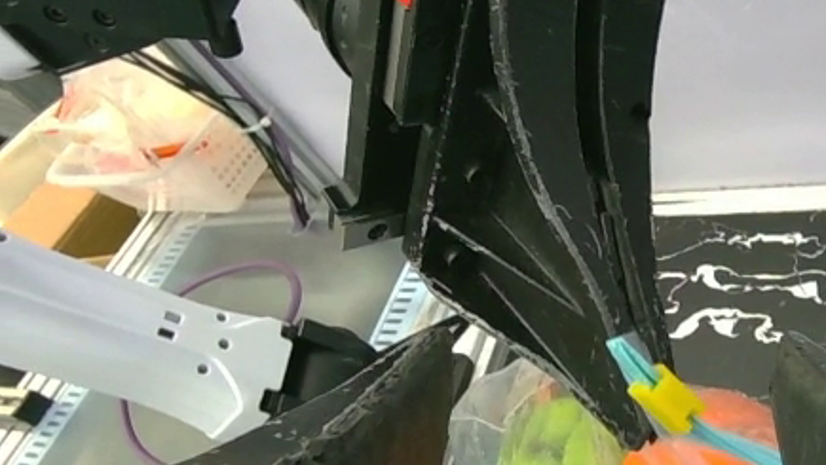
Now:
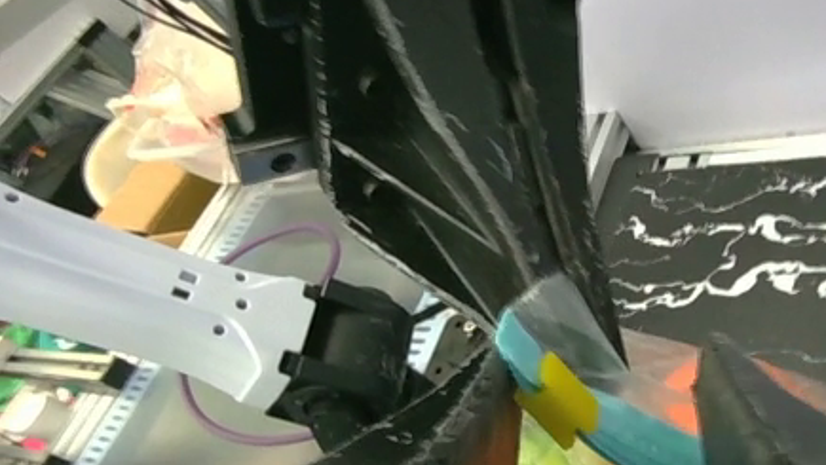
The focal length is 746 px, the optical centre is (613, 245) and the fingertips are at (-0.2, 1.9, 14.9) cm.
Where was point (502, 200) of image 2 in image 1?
[594, 273]
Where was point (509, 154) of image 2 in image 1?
[600, 237]
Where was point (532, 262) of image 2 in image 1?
[615, 323]
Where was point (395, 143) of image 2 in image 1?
[483, 220]
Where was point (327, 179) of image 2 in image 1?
[417, 247]
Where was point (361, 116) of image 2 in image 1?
[461, 198]
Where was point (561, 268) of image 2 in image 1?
[635, 328]
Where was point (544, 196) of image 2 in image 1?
[624, 270]
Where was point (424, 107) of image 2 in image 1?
[540, 199]
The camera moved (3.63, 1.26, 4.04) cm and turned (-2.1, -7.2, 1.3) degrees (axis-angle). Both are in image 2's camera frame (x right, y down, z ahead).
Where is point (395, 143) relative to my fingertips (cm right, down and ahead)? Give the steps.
Match in image 1: (483, 220)
Lens distortion: small
With the camera's turn undone = (483, 220) rotated by (2.1, 7.2, -1.3) degrees = (577, 195)
Shift in x = 577 - 395 = 182 px
Pixels from centre = 577 - 613 = -36 px
Depth = (focal length * move right - pixels from centre * move ahead) / shift = (746 * 3.63 - (-36) * 4.04) / 182 = (2707.98 - (-145.44)) / 182 = 2853.42 / 182 = 15.7 cm
Right of the camera = (x - centre x) * depth / focal length = (395 - 613) * 15.7 / 746 = -4.6 cm
Down from the camera = (y - centre y) * depth / focal length = (143 - 245) * 15.7 / 746 = -2.1 cm
Offset = (right, down, depth) - fingertips = (-4.6, -2.1, 15.7) - (-0.2, 1.9, 14.9) = (-4.4, -4.0, 0.8) cm
Would the fingertips close on that exact spot? no
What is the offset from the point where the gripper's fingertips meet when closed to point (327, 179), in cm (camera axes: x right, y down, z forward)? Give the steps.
Match in image 1: (417, 247)
Lens distortion: small
With the camera's turn undone = (417, 247) rotated by (2.1, 7.2, -1.3) degrees = (514, 223)
Shift in x = 514 - 327 = 187 px
Pixels from centre = 514 - 613 = -99 px
Depth = (focal length * move right - pixels from centre * move ahead) / shift = (746 * 3.63 - (-99) * 4.04) / 187 = (2707.98 - (-399.96)) / 187 = 3107.94 / 187 = 16.6 cm
Right of the camera = (x - centre x) * depth / focal length = (327 - 613) * 16.6 / 746 = -6.4 cm
Down from the camera = (y - centre y) * depth / focal length = (179 - 245) * 16.6 / 746 = -1.5 cm
Offset = (right, down, depth) - fingertips = (-6.4, -1.5, 16.6) - (-0.2, 1.9, 14.9) = (-6.2, -3.4, 1.7) cm
Would the fingertips close on that exact spot? no
